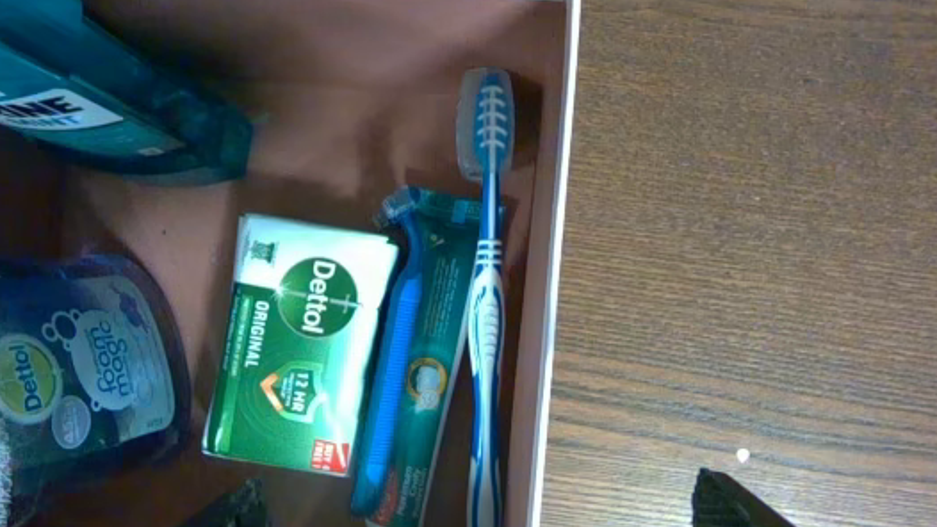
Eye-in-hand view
Depth-wise, along the approach, the blue bottle seen at (4, 54) lies in front of the fingers by 5.2 cm.
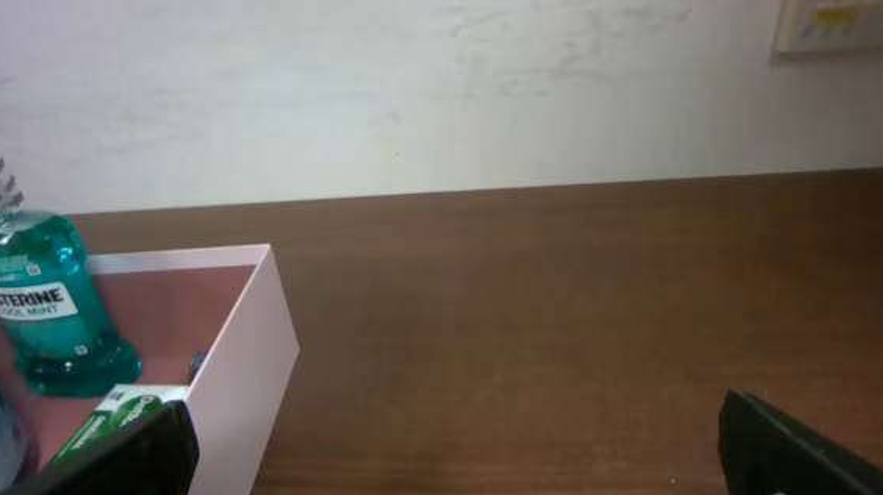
Depth-wise, along the approach, the teal bottle lies in front of the fingers by 18.9 cm.
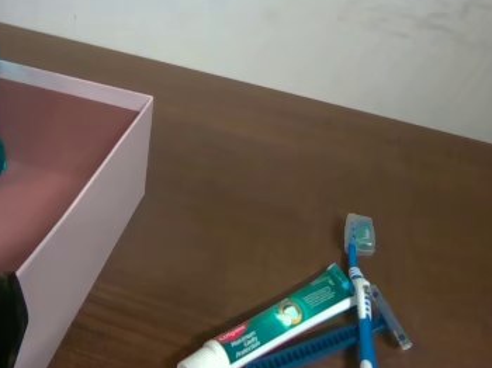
Depth-wise, along the approach, the toothpaste tube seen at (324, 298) lies in front of the fingers by 16.2 cm.
